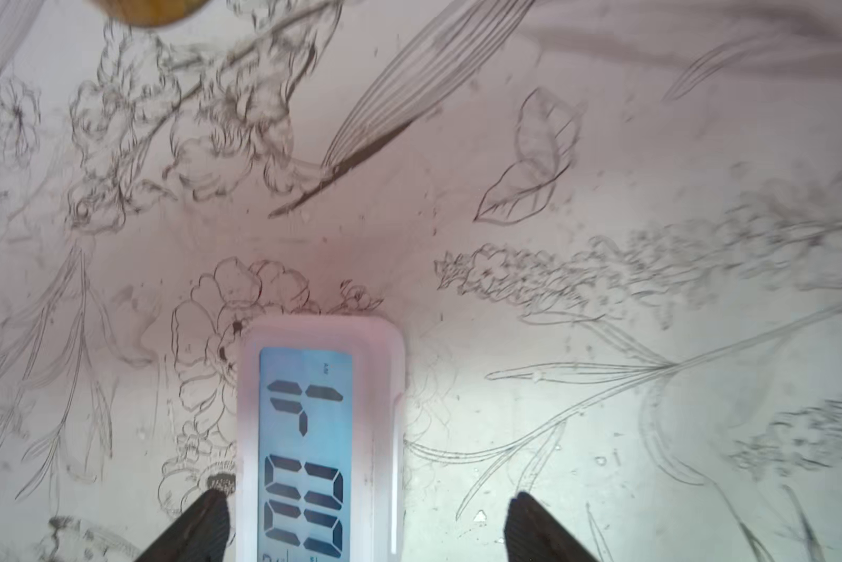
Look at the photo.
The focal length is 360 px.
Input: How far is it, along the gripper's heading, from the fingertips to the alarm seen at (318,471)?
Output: 1.9 inches along the approach axis.
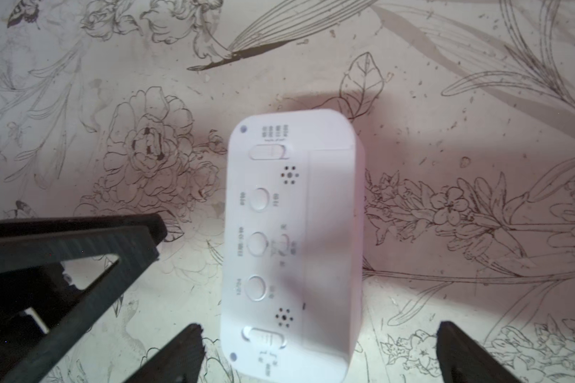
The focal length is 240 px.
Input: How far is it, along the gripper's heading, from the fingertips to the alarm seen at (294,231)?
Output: 1.8 inches along the approach axis.
